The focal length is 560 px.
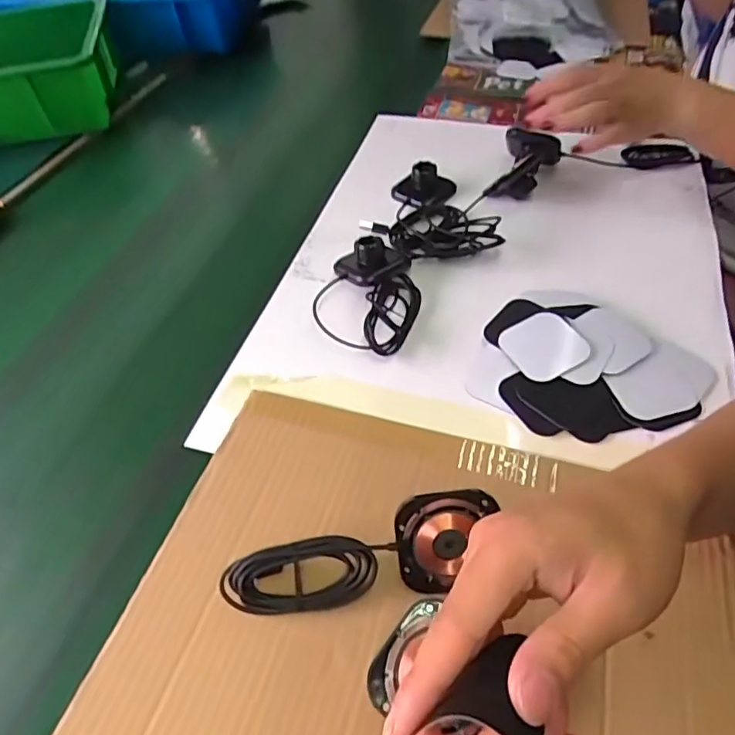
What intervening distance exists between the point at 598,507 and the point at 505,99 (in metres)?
0.66

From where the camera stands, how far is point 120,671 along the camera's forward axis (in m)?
0.30

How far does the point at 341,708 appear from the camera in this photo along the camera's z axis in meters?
0.29

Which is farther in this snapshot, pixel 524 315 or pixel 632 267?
pixel 632 267

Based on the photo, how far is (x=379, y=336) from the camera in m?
0.44

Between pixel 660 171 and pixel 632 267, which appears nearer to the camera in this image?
pixel 632 267

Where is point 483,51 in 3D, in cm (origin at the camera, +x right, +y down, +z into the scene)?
(17.5, -47.7, 83.8)

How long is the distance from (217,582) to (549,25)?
35.61 inches

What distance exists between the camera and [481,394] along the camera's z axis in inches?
16.45

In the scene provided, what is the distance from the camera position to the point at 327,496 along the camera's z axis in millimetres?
357

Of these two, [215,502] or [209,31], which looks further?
[209,31]

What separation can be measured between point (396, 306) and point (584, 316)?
0.16m

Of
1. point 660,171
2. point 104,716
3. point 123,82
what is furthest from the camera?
point 123,82

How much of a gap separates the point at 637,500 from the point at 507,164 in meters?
0.56

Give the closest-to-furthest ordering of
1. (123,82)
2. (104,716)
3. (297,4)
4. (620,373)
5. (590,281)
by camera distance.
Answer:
(104,716)
(620,373)
(590,281)
(123,82)
(297,4)

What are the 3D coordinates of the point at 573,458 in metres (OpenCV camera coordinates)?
(0.141, 0.063, 0.381)

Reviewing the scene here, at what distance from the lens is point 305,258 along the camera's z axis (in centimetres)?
53.9

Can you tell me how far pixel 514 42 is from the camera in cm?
78.8

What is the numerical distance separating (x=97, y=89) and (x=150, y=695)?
74.1 centimetres

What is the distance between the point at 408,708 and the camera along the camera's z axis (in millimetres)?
188

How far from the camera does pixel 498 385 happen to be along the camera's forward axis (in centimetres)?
41.9

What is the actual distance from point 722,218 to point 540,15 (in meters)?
0.40

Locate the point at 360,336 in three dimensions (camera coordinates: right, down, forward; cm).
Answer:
(-0.5, -2.5, 44.2)
